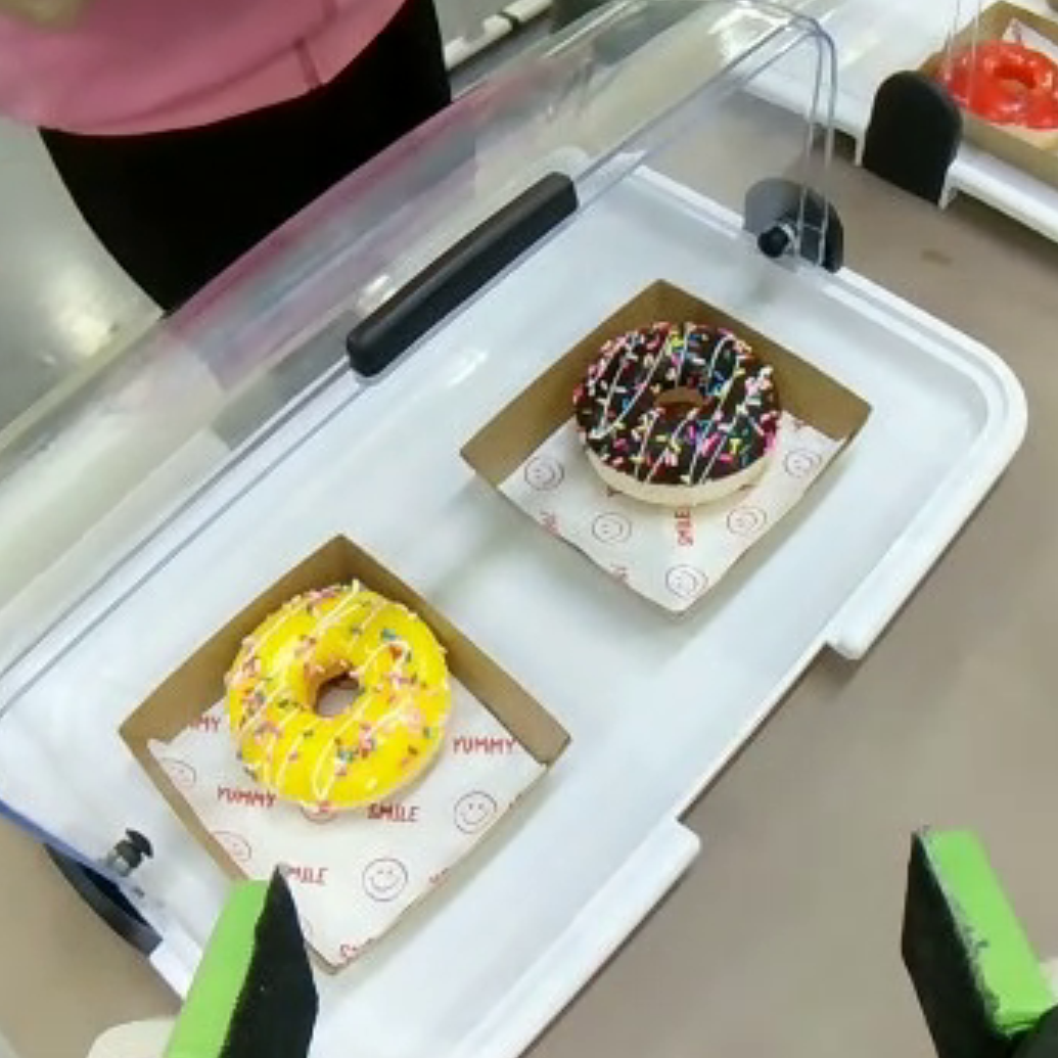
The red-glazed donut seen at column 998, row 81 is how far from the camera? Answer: About 61.3 cm
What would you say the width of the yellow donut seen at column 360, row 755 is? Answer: About 9.0 cm
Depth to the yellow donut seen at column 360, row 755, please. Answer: About 42.1 cm
